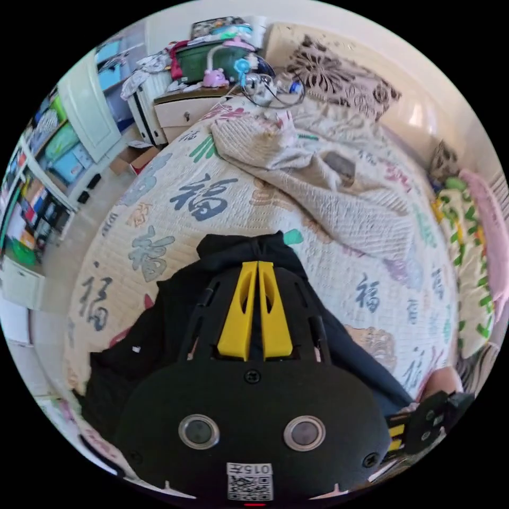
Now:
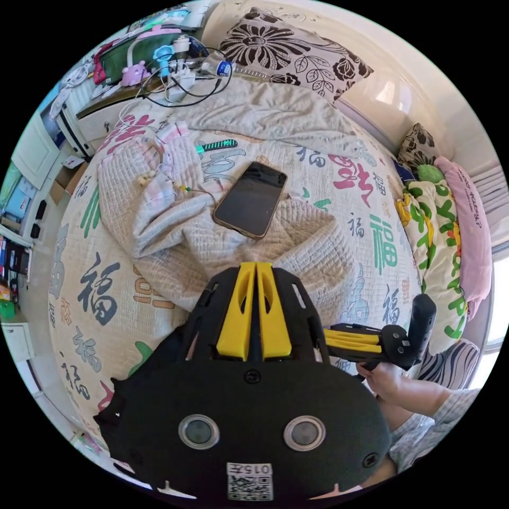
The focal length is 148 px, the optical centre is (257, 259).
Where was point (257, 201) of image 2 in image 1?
[341, 169]
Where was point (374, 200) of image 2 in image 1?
[413, 196]
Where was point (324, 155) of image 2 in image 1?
[375, 157]
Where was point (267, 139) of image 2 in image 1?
[337, 140]
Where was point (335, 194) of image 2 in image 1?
[385, 183]
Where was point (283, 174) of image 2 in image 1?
[352, 163]
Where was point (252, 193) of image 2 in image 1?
[337, 165]
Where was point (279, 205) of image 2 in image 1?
[355, 175]
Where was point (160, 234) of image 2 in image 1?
[294, 157]
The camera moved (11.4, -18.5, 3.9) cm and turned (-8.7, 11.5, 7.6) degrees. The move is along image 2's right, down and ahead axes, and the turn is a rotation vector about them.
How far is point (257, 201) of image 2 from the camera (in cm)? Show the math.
Match in image 1: (341, 169)
Lens distortion: too large to triangulate
Depth ≈ 23.9 cm
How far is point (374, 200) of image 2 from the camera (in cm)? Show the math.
Match in image 1: (413, 196)
Lens distortion: too large to triangulate
Depth ≈ 35.4 cm
